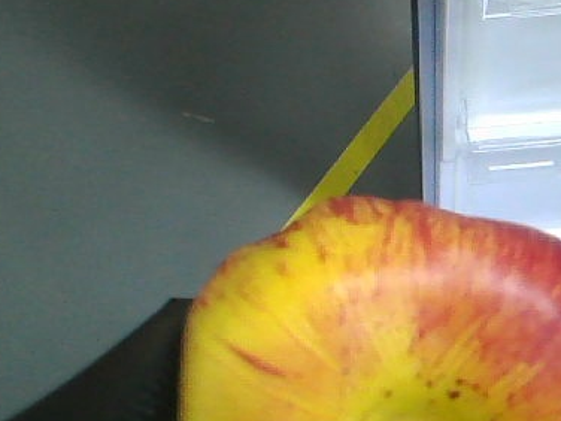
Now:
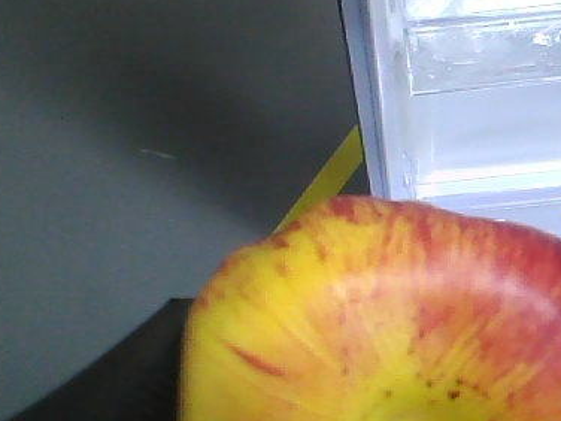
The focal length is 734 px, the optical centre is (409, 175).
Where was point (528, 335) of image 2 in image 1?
moved
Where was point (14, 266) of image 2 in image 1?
[60, 222]
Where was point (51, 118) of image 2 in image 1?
[93, 84]
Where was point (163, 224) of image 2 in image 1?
[204, 185]
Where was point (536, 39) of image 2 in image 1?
out of view
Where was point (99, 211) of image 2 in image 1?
[141, 172]
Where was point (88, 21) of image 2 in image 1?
out of view
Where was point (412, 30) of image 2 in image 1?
out of view
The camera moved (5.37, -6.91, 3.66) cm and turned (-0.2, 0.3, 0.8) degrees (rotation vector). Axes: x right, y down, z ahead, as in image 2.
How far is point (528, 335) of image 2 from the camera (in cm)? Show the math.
Same point in image 1: it moved, so can't triangulate
Estimated depth: about 8.7 cm
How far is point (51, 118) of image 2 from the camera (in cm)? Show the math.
Same point in image 1: (93, 84)
Lens distortion: small
Without the rotation = (93, 84) rotated by (0.2, -0.3, -0.8) degrees = (87, 86)
Disparity in x = 87 - 51 = 36 px
Pixels from centre = 87 - 409 = -322 px
Depth = (focal length * move right - pixels from centre * move ahead) / disparity = (734 * 5.37 - (-322) * 3.66) / 36 = (3941.58 - (-1178.52)) / 36 = 5120.1 / 36 = 142.2 cm
